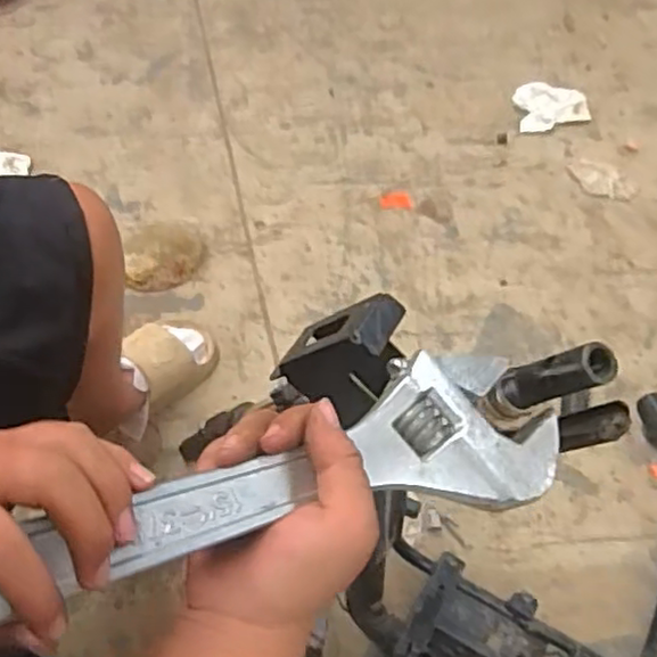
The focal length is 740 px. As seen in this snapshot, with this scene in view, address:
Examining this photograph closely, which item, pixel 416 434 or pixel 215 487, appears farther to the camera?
pixel 416 434

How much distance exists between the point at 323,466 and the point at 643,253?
112.9 centimetres

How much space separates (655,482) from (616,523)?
0.093 m

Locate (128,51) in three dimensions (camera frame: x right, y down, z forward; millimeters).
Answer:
(-391, -524, 1403)

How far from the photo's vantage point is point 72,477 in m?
0.272

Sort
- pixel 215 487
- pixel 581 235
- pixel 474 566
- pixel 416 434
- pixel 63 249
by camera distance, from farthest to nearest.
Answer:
pixel 581 235
pixel 474 566
pixel 63 249
pixel 416 434
pixel 215 487

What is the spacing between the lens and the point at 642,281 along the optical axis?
4.306 feet

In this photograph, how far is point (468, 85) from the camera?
4.888 feet

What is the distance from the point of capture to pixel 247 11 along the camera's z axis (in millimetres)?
1515

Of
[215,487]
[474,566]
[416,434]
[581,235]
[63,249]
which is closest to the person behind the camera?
[215,487]

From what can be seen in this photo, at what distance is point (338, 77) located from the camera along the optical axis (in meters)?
1.481

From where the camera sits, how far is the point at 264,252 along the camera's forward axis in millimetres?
1220

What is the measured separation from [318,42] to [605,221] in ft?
2.080

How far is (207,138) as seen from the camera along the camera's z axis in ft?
4.334

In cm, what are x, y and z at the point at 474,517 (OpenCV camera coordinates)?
(18.3, 25.5, 101.9)

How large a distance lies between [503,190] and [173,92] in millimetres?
608

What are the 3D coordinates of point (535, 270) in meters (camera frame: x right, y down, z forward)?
(0.320, -0.088, 1.296)

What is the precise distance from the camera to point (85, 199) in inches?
22.13

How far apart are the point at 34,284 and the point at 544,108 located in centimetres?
119.3

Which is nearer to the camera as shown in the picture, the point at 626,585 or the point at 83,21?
the point at 626,585

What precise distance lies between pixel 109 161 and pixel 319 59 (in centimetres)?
48.8

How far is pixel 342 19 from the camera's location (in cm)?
154.8
